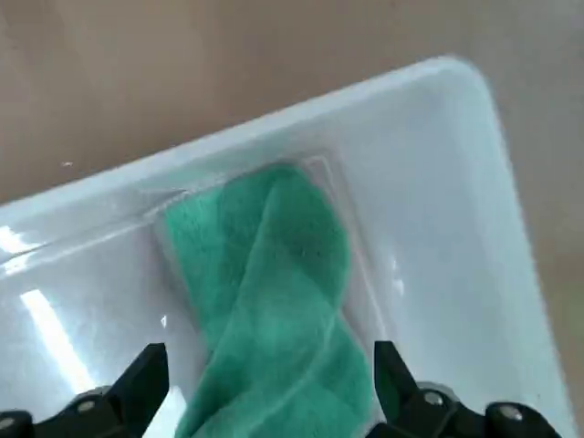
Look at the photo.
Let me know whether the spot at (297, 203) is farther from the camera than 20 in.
nope
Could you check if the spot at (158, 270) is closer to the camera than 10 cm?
nope
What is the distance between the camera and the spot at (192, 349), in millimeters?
approx. 180 mm
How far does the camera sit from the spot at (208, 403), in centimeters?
approx. 16.0 cm
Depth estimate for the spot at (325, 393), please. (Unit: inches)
approx. 6.9 in
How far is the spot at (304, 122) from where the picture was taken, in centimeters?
approx. 10.4 cm
